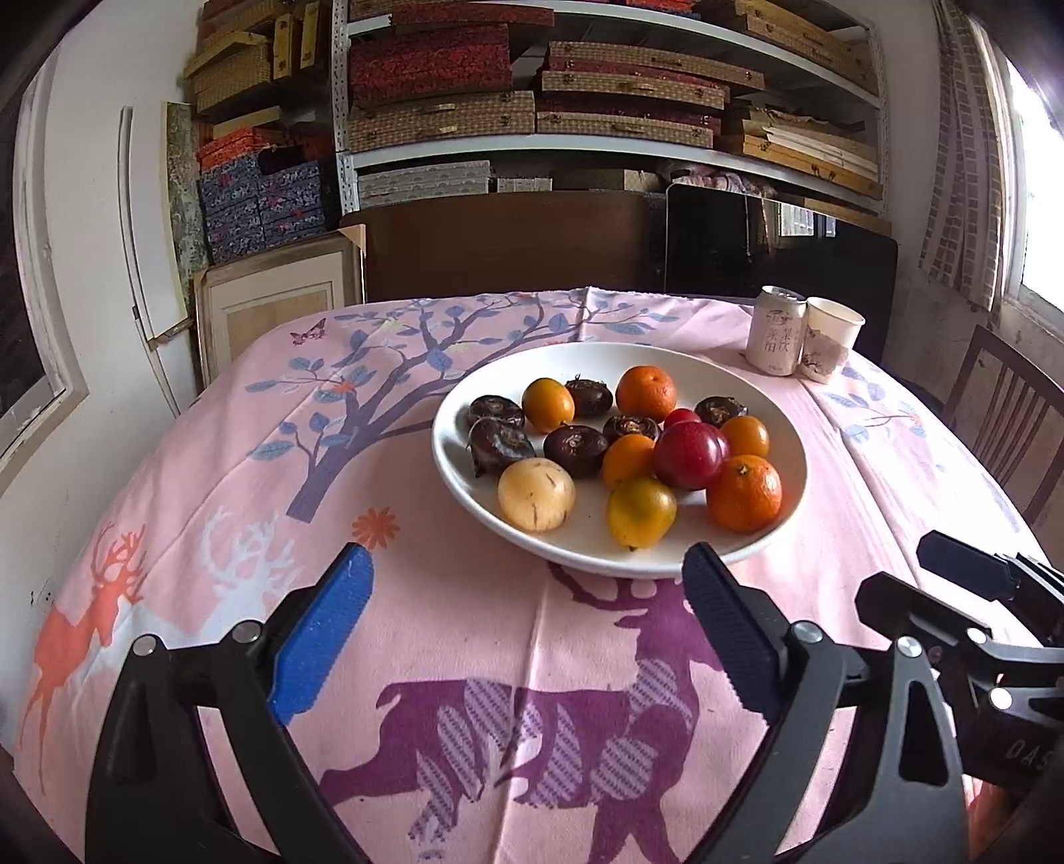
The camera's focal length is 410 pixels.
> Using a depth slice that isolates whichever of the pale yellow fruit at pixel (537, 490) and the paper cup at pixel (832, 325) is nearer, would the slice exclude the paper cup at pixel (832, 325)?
Yes
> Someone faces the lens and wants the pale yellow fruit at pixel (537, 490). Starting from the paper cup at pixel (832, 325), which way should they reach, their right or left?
Right
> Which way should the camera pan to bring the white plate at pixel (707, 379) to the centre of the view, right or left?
Right
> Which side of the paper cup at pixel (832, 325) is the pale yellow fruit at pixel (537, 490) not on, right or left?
Right
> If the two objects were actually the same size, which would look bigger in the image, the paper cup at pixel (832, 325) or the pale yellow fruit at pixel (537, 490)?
The pale yellow fruit
